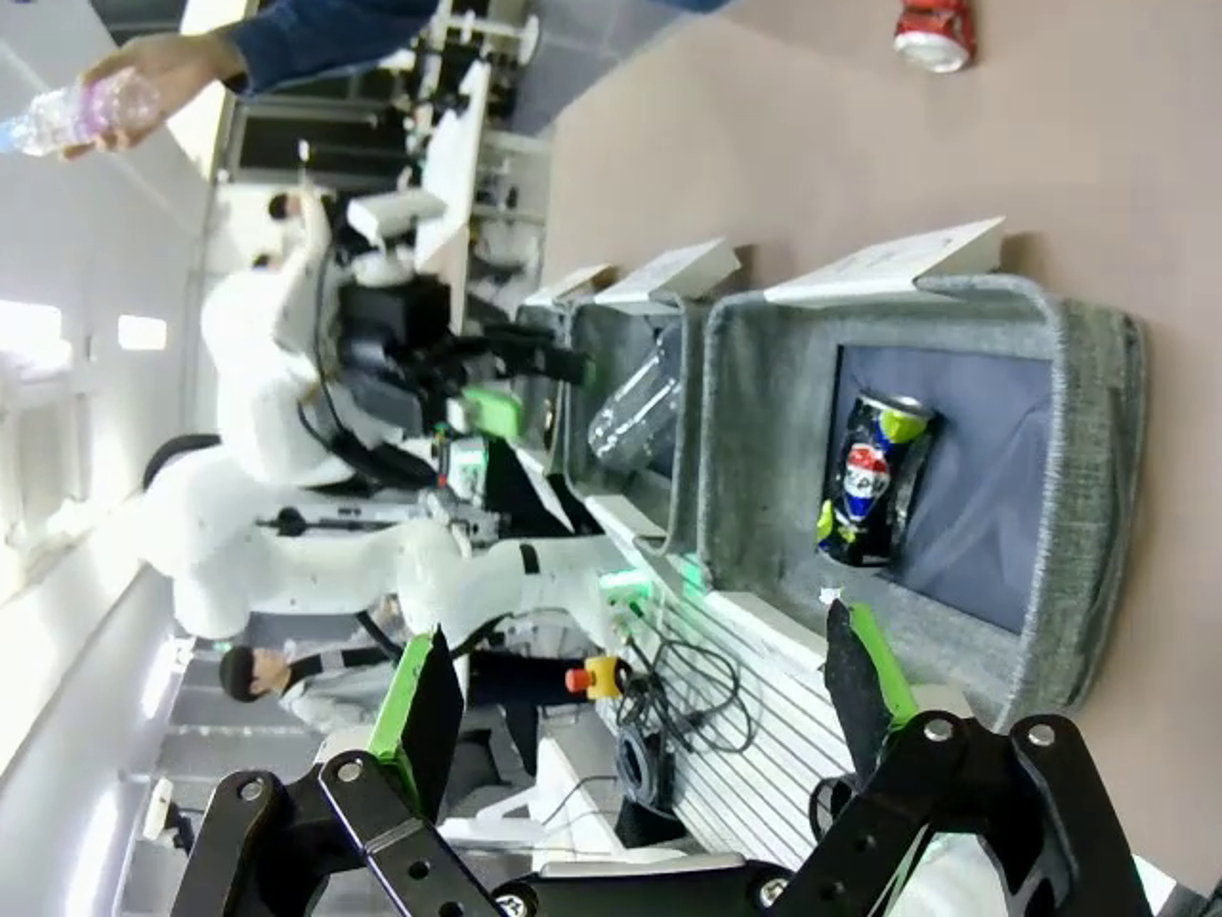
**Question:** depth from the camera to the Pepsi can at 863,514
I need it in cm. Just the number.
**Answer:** 41.2

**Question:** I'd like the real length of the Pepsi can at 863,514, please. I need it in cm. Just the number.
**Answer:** 11.1

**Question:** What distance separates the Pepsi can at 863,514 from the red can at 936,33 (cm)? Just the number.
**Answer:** 31.1

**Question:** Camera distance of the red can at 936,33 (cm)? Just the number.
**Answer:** 33.6

